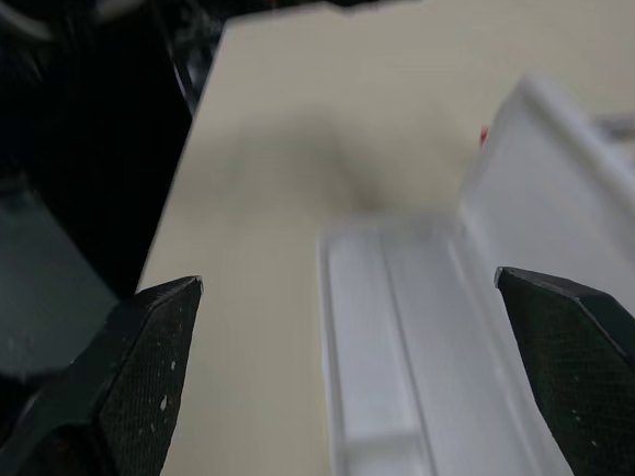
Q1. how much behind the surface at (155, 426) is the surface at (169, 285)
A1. 0.8 inches

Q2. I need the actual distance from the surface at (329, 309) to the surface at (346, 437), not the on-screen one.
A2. 2.6 inches

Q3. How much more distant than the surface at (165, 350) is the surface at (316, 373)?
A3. 5.1 inches

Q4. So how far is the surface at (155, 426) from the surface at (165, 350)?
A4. 0.5 inches

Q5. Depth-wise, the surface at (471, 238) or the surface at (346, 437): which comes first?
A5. the surface at (346, 437)

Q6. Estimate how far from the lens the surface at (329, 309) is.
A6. 9.1 inches

